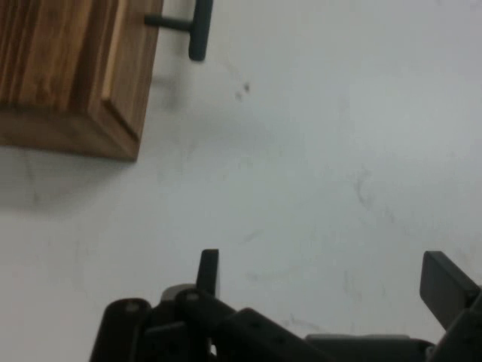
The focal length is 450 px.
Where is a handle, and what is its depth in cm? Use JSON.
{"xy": [198, 28], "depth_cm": 39.8}
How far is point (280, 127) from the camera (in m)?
0.448
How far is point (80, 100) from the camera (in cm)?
31.9
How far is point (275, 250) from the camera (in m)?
0.427
